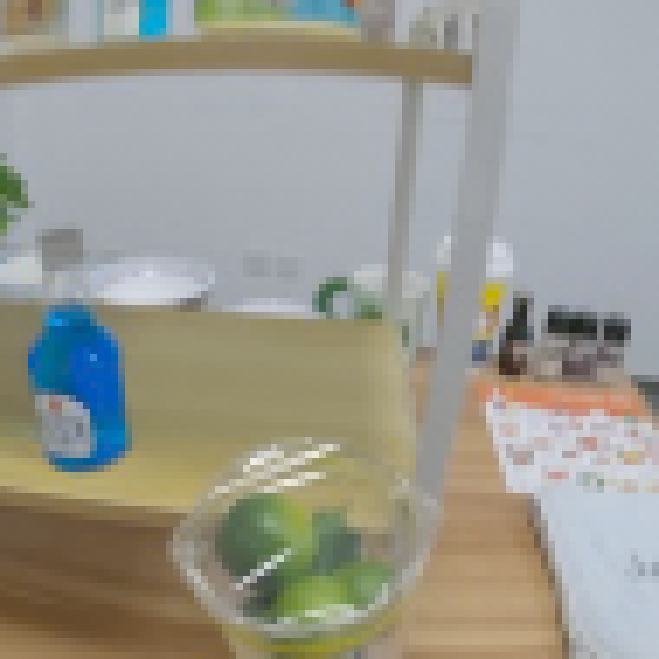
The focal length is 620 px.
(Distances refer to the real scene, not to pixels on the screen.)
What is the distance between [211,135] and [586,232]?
1.344 metres

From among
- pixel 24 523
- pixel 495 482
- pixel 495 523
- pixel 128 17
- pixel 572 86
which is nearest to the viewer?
pixel 128 17

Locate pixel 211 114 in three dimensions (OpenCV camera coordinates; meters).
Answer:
(-0.384, -0.725, 1.912)

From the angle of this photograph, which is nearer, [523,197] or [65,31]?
[65,31]

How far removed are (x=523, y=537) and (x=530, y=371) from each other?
0.280 m

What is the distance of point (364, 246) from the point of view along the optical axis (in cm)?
209.2

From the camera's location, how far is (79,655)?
310 mm

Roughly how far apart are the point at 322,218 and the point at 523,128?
29.75 inches

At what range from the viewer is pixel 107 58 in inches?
6.07

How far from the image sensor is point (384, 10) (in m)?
1.745

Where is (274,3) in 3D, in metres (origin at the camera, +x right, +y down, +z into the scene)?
(-0.015, -0.097, 0.160)

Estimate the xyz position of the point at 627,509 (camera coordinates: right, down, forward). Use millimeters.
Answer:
(250, 145, 446)

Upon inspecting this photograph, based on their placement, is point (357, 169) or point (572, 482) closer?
point (572, 482)

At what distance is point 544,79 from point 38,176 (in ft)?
5.921

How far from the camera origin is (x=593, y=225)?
2014mm

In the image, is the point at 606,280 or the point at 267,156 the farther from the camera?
the point at 606,280

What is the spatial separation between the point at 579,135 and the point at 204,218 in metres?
1.329

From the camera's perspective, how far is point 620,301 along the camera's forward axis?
2.127 meters

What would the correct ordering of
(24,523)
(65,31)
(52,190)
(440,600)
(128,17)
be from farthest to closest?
(52,190) → (24,523) → (440,600) → (128,17) → (65,31)

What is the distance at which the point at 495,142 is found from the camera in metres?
0.158

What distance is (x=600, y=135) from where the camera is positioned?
6.165 ft

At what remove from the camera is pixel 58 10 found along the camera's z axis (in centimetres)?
17.9

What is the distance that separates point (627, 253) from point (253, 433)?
2.133 metres
